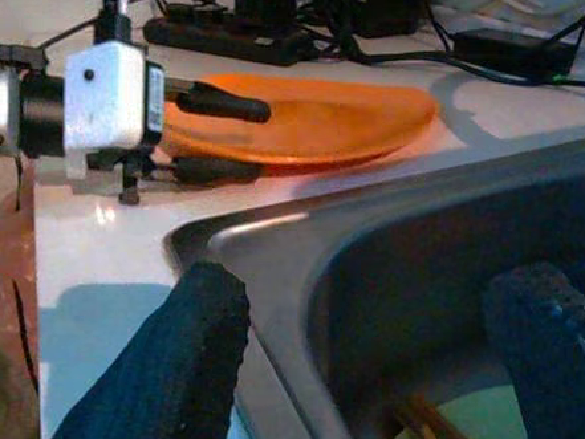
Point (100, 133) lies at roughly 29.3 cm from the camera.
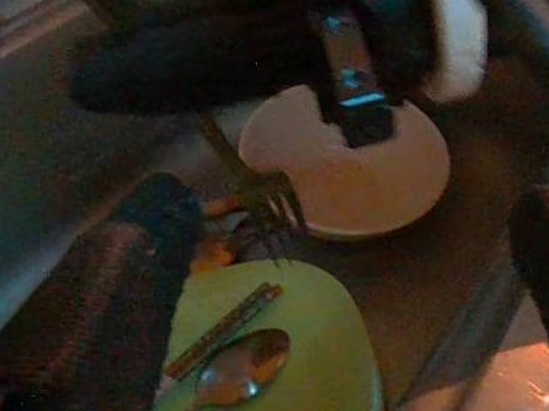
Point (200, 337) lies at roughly 36.0 cm from the camera.
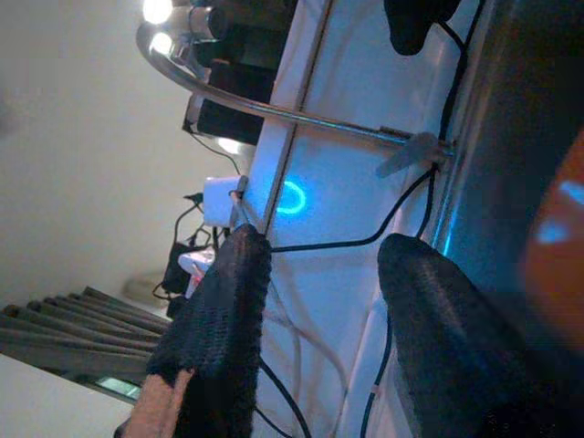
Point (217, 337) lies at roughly 6.4 cm from the camera.
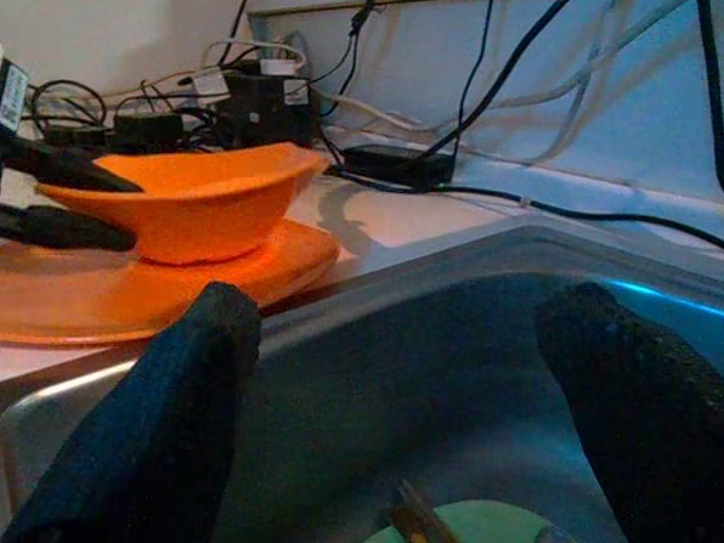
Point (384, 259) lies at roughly 37.7 cm from the camera.
